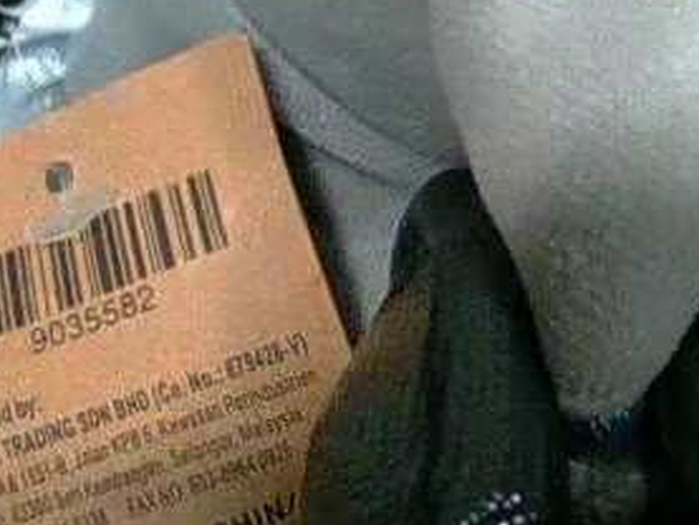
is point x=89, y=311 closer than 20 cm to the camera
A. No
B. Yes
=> B
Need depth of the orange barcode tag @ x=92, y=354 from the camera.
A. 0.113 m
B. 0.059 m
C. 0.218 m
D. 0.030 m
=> A
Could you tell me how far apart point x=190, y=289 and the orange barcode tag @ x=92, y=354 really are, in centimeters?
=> 1.2 cm
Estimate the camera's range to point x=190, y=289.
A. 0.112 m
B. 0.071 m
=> A
